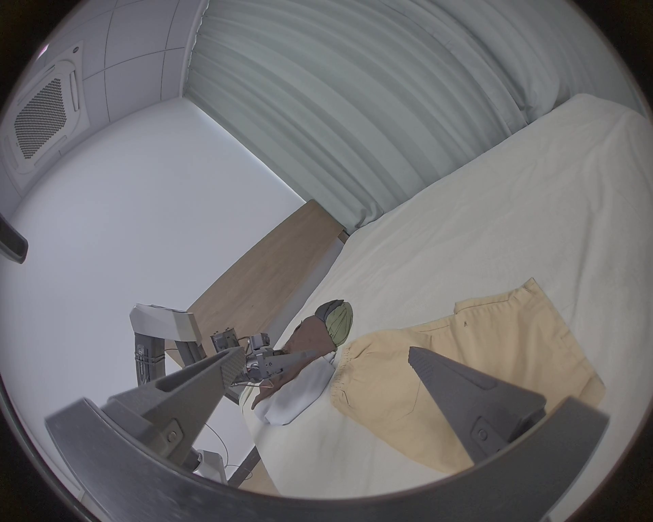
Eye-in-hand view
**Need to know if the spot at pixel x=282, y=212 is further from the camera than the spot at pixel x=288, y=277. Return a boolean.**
true

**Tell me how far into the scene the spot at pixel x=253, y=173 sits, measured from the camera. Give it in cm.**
approximately 135.8 centimetres

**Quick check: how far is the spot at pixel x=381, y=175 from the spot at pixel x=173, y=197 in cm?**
approximately 146.5 centimetres

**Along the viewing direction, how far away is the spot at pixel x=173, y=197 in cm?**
approximately 95.8 centimetres

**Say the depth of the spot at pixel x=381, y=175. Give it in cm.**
approximately 110.1 centimetres

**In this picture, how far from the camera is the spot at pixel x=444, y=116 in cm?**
approximately 66.0 centimetres

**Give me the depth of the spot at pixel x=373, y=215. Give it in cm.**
approximately 133.5 centimetres

